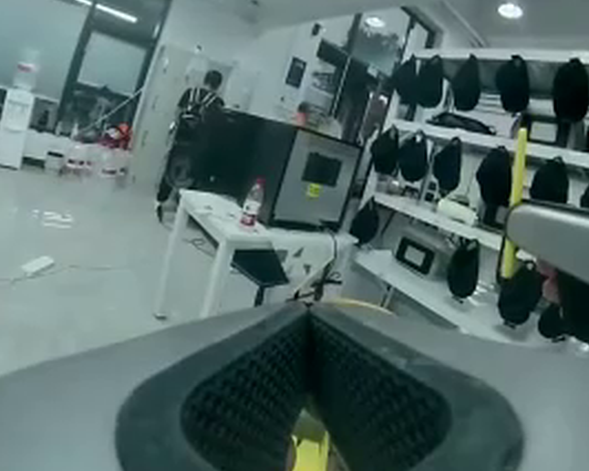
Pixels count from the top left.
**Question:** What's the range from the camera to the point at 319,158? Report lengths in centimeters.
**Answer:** about 148.1 centimeters

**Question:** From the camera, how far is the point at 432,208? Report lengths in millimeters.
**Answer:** about 1625 millimeters

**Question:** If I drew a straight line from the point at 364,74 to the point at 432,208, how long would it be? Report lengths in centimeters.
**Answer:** about 473.3 centimeters

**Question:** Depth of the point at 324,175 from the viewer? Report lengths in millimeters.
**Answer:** about 1540 millimeters

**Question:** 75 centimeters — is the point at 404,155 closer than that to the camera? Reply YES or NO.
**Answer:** NO

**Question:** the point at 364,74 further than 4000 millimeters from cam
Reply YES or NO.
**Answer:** YES

